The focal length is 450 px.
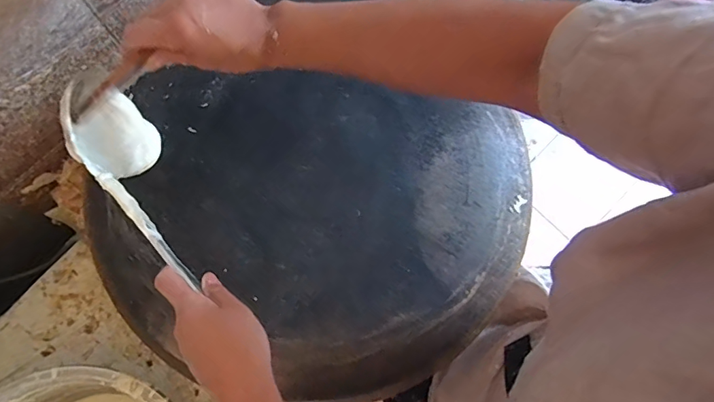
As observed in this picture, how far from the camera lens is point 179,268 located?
0.42m

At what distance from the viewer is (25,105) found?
62.1cm

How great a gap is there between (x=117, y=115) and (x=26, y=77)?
22.4 centimetres

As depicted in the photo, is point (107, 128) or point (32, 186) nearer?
point (107, 128)

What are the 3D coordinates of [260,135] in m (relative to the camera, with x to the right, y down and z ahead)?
(-0.121, -0.081, 0.555)

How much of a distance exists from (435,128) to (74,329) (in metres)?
0.69

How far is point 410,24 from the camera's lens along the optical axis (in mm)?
352

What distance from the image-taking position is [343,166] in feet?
1.81

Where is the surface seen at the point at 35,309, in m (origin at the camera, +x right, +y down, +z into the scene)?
(-0.568, 0.192, 0.754)

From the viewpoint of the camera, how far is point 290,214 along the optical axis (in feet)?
1.77

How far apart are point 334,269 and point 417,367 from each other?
15.0 cm

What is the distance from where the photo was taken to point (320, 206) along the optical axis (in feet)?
1.78

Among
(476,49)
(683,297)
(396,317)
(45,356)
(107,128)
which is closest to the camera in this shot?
(683,297)

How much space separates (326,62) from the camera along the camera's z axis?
0.39 metres

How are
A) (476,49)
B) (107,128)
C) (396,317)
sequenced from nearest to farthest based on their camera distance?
(476,49) → (107,128) → (396,317)

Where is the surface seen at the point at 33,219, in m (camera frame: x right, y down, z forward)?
(-0.650, 0.037, 0.854)

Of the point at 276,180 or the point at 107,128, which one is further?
the point at 276,180

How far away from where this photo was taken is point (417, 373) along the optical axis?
0.55 meters

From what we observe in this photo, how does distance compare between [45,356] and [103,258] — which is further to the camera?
[45,356]

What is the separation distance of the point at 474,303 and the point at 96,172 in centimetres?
43.7

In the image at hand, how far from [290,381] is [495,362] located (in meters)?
0.23

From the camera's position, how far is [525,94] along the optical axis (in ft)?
1.18

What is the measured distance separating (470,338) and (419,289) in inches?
3.43
